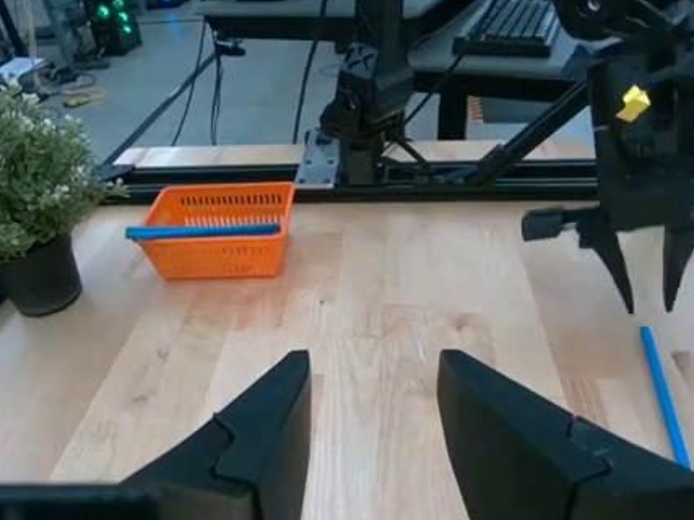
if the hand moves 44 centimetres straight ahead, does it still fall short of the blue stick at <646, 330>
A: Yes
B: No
B

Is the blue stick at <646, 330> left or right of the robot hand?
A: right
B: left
A

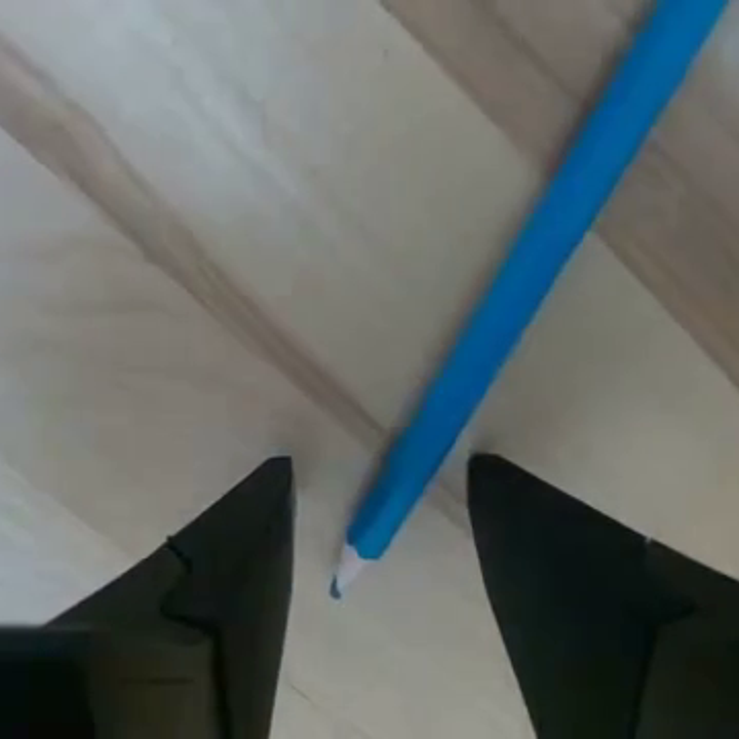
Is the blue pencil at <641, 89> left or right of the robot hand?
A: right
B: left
A

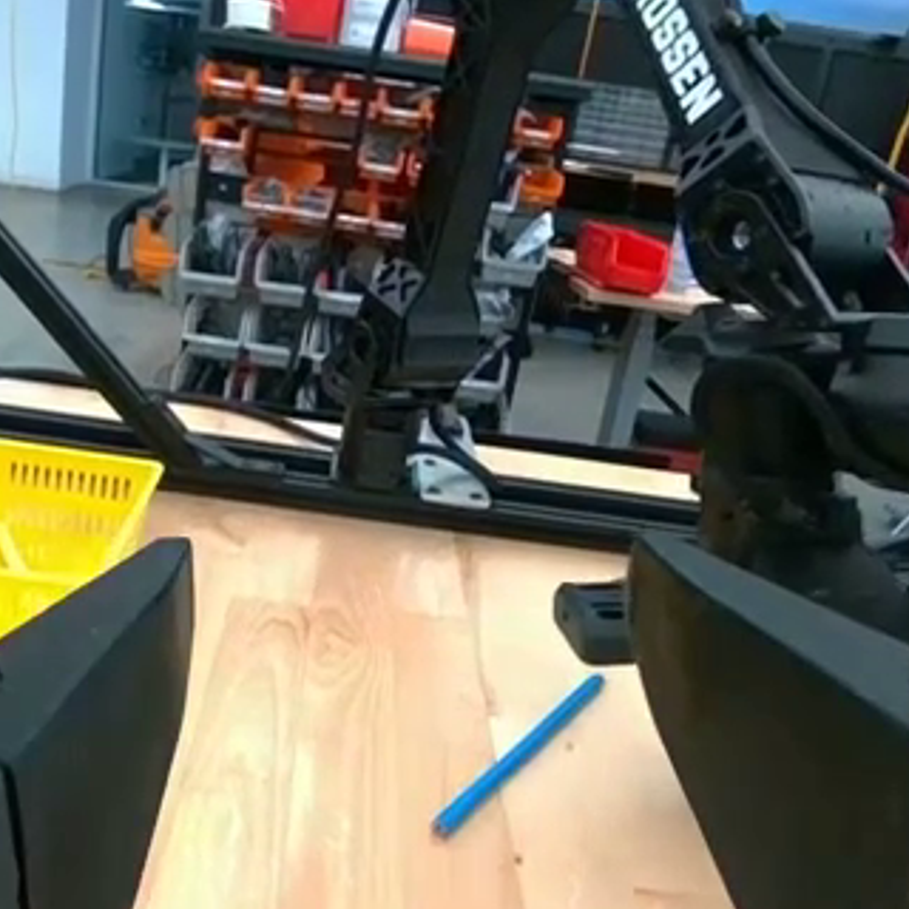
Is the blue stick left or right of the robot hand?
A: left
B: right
B

